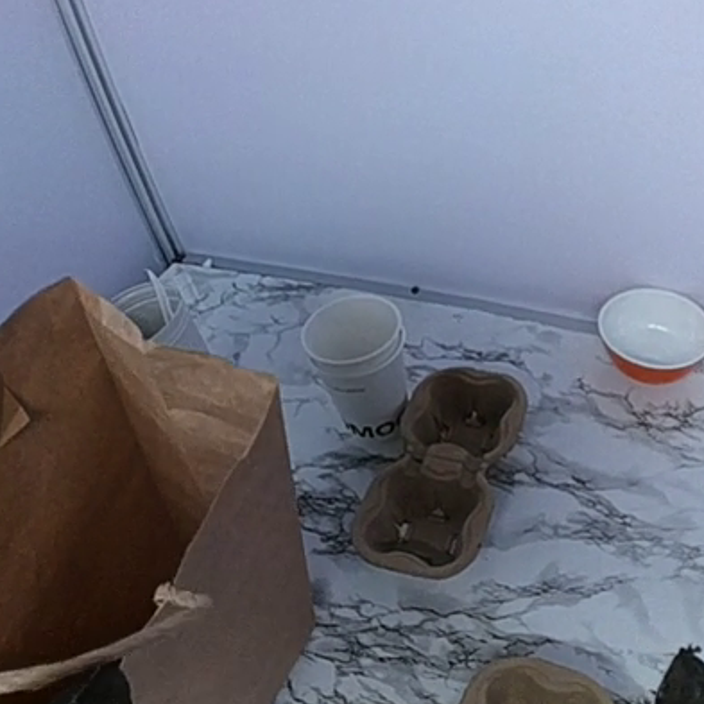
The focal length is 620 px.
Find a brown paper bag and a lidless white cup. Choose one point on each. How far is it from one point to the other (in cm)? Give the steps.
Brown paper bag: pixel (92, 464), depth: about 28.0 cm
Lidless white cup: pixel (355, 335), depth: about 55.0 cm
Offset in the image plane: about 14.5 cm
Depth offset = 55.0 - 28.0 = 27.0 cm
Straight-line distance = sqrt(offset in the image plane^2 + depth offset^2) = sqrt(14.5^2 + 27.0^2) = 30.6 cm
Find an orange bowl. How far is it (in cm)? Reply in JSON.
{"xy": [658, 334], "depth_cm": 59.8}
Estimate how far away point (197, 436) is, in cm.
27.9
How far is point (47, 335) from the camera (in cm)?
24.4
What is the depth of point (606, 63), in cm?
46.7
